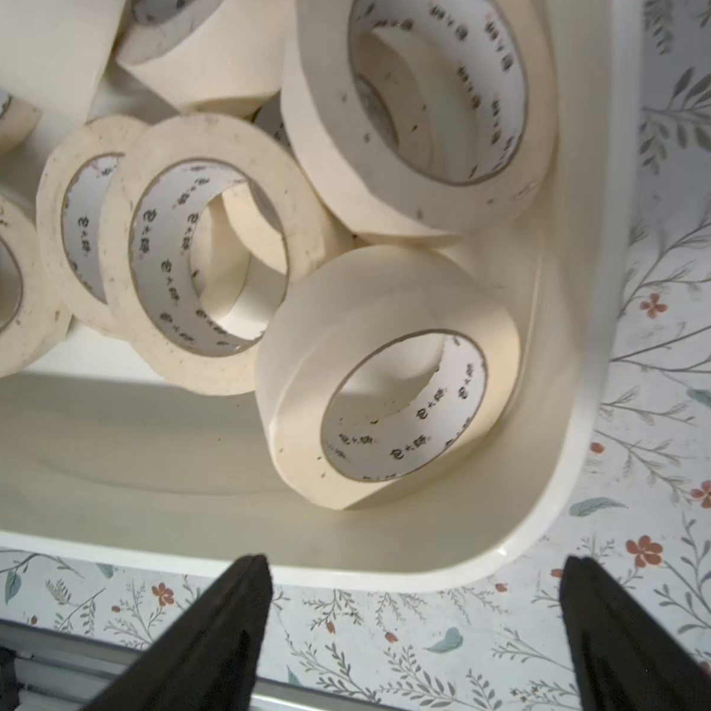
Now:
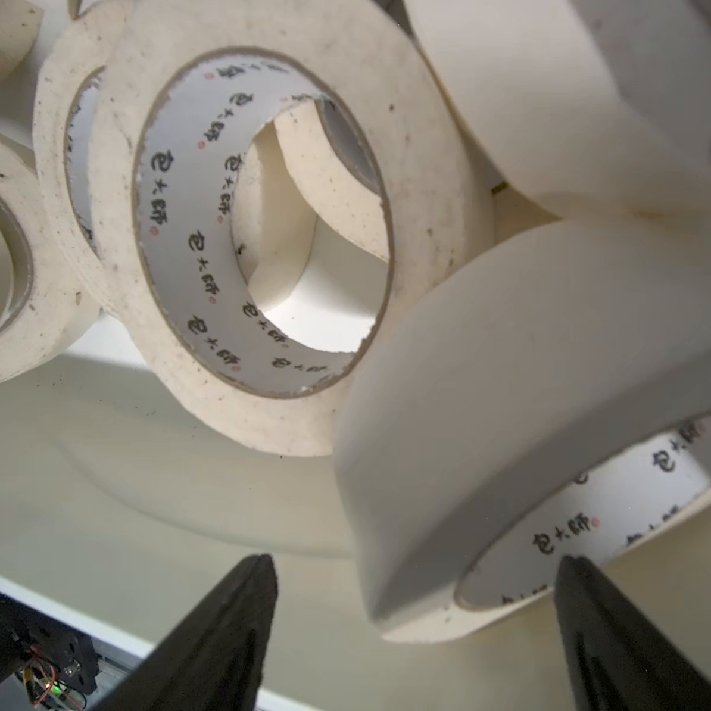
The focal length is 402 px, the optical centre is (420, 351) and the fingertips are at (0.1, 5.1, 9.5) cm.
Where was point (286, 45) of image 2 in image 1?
[231, 159]
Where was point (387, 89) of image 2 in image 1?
[283, 183]
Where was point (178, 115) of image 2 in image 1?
[163, 189]
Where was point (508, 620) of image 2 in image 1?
[378, 501]
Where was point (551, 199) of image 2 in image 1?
[369, 236]
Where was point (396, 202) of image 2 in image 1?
[289, 237]
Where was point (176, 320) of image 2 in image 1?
[153, 313]
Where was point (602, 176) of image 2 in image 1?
[383, 225]
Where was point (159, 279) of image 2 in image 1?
[142, 287]
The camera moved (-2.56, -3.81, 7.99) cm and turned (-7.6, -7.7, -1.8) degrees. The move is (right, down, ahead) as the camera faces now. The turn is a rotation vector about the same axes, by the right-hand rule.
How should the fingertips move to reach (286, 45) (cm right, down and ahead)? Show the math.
Match in image 1: (231, 159)
Lens distortion: small, but non-square pixels can throw off triangulation
Depth by eye ≈ 9.3 cm
Right of the camera ≈ -3.1 cm
Down from the camera ≈ -6.6 cm
Offset = (right, down, depth) - fingertips = (-3.1, -6.6, 9.3) - (0.1, 5.1, 9.5) = (-3.2, -11.7, -0.2) cm
Between the fingers? no
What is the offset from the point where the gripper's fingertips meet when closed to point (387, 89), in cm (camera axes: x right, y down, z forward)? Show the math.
Match in image 1: (283, 183)
Lens distortion: small
Corrected for the turn = (283, 183) rotated by (7.6, 7.7, 1.8) degrees = (340, 120)
Parallax in x = 340 - 387 = -47 px
Pixels from centre = 340 - 420 = -80 px
Depth = (focal length · move right - pixels from centre · move ahead) / parallax = (402 · (-2.56) - (-80) · 7.99) / (-47) = (-1029.12 - (-639.2)) / (-47) = -389.92 / (-47) = 8.3 cm
Right of the camera ≈ -0.7 cm
Down from the camera ≈ -5.1 cm
Offset = (right, down, depth) - fingertips = (-0.7, -5.1, 8.3) - (0.1, 5.1, 9.5) = (-0.8, -10.2, -1.2) cm
Between the fingers? no
